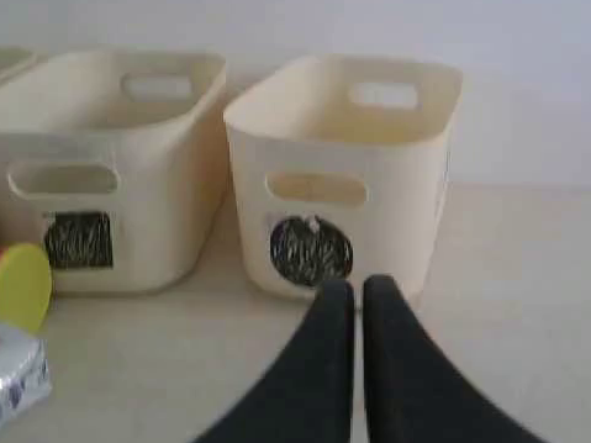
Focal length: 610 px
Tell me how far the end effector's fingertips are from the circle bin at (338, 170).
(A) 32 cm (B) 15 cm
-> (A) 32 cm
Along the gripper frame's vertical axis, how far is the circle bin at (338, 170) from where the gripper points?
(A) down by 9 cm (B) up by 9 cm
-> (A) down by 9 cm
